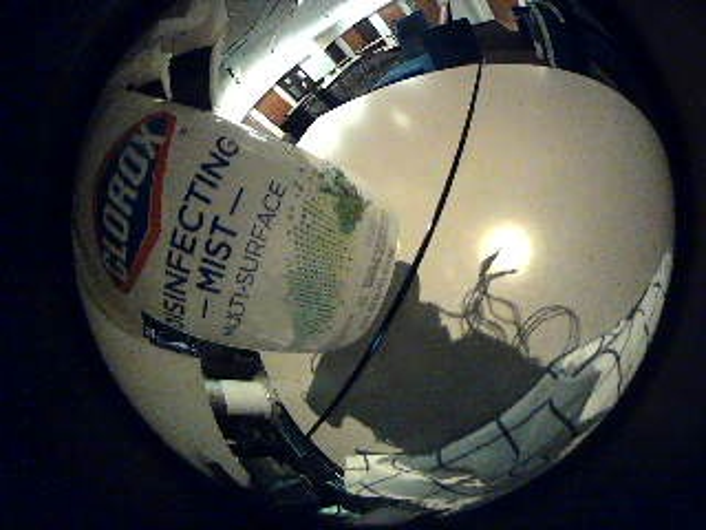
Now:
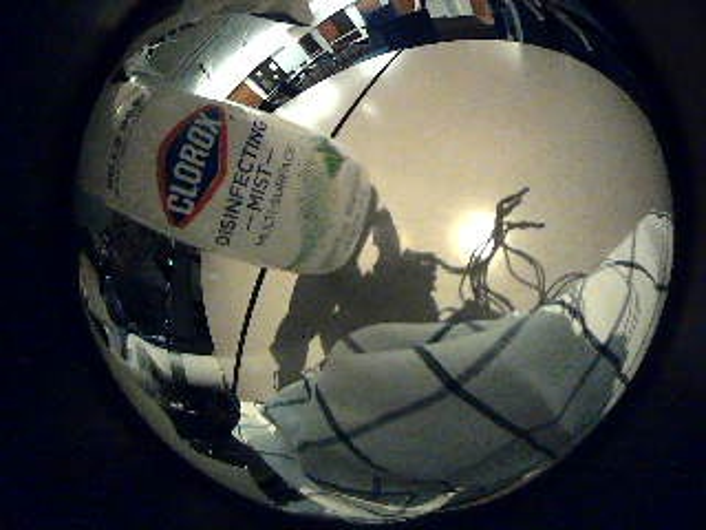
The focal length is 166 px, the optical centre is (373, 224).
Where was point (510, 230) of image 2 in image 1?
moved
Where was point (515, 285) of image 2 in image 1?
moved
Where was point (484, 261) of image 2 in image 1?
moved
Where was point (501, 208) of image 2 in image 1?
moved
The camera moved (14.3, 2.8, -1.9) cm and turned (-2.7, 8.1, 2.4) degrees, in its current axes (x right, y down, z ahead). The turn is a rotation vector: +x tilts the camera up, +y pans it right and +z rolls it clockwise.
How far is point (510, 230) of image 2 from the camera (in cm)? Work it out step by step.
In image 1: it moved, so can't triangulate
Estimated depth ≈ 8.7 cm
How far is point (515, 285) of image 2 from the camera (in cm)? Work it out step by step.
In image 1: it moved, so can't triangulate
Estimated depth ≈ 7.4 cm
